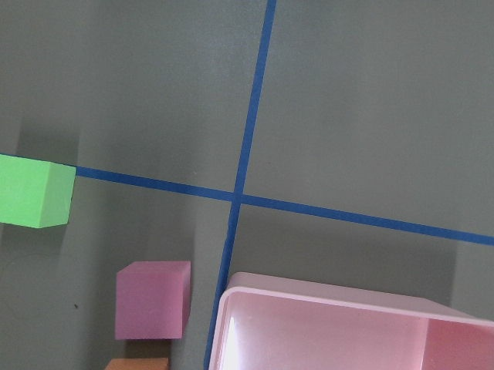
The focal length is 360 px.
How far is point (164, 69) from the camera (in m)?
0.387
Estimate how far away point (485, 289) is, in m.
0.404
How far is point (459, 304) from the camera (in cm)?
40.2
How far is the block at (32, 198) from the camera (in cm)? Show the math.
True size ≈ 5.9 cm
Opposite edges: (28, 226), (38, 160)
Size in pixels = sqrt((38 - 28)^2 + (226 - 160)^2) = 67 px
Depth = focal length * true size / size in pixels = 360 * 5.9 / 67 = 31.7 cm
